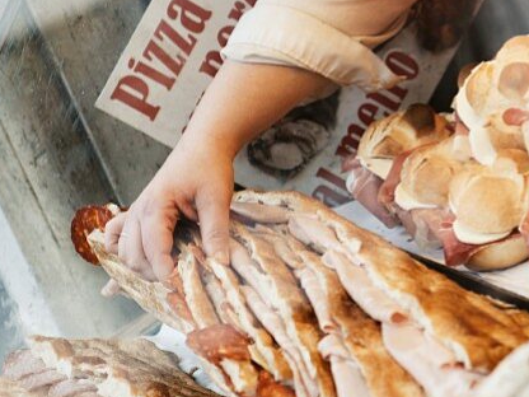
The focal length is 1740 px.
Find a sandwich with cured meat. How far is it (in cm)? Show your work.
Position in the image: (408, 302)
Opposite edges: (257, 192), (492, 367)
Span in pixels = sqrt((492 - 257)^2 + (367 - 192)^2) = 293 px
Real span: about 22.1 cm
Distance = focal length * real span / span in pixels = 1740 * 22.1 / 293 = 131.2 cm
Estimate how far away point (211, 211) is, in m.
1.498
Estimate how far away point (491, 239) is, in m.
1.385
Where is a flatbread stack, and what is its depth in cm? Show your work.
Position in the image: (324, 323)
Opposite edges: (76, 243), (488, 369)
Span in pixels = sqrt((488 - 76)^2 + (369 - 243)^2) = 431 px
Real span: about 33.3 cm
Distance = focal length * real span / span in pixels = 1740 * 33.3 / 431 = 134.4 cm
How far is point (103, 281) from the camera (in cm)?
160.0
